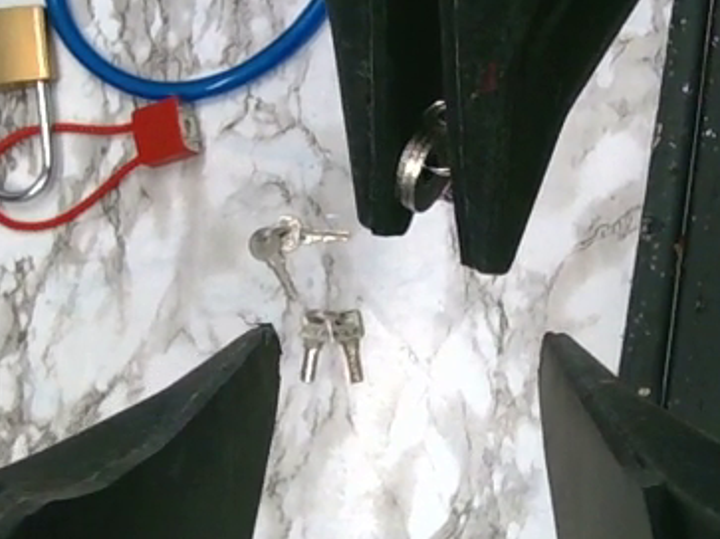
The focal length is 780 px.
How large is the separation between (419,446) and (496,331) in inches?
3.08

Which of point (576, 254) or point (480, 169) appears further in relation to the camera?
point (576, 254)

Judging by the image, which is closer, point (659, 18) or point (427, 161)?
point (427, 161)

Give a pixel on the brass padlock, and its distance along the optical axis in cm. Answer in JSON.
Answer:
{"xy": [2, 54], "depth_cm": 47.4}

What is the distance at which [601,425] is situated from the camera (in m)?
0.095

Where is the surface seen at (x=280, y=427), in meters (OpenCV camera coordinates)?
(-0.044, 0.090, 0.453)

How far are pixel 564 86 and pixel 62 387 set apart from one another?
42.5cm

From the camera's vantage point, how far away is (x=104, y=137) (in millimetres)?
478

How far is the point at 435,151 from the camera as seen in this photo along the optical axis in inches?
4.73

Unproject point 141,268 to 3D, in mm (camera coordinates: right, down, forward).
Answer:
(-127, -1, 471)

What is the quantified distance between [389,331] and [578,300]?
0.354 feet

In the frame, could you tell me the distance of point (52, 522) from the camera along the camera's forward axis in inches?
2.71

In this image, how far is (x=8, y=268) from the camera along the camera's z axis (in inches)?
19.14

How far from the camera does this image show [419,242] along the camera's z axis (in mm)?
443

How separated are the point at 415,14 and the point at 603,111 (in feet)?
1.156

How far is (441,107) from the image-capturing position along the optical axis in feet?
0.394

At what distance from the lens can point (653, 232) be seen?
1.391 ft

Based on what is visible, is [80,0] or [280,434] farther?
[80,0]
